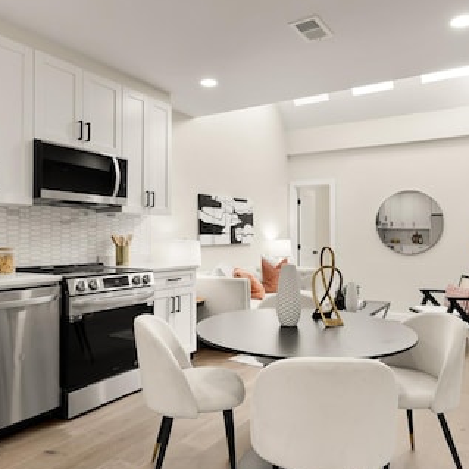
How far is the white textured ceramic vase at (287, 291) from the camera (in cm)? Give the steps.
Opposite edges: (289, 263), (288, 328)
Real span ~ 32.8 cm
Span in pixels = sqrt((289 - 288)**2 + (328 - 263)**2) = 65 px
Focal length ~ 440 px
Depth = focal length * real span / span in pixels = 440 * 32.8 / 65 = 222.0 cm
